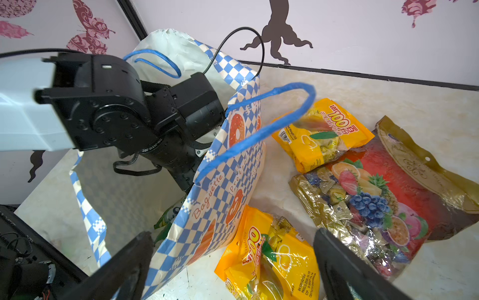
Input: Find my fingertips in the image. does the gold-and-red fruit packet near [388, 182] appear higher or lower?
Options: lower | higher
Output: higher
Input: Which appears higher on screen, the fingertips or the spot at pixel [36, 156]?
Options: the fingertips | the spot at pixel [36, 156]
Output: the spot at pixel [36, 156]
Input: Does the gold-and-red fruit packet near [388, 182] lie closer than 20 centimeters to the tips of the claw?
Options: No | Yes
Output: No
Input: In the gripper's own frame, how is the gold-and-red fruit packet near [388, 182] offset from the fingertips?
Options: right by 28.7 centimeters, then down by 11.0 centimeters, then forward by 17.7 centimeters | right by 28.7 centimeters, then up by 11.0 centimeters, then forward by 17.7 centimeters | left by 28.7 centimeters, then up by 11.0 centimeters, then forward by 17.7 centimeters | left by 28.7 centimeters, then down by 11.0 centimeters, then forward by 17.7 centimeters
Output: right by 28.7 centimeters, then down by 11.0 centimeters, then forward by 17.7 centimeters
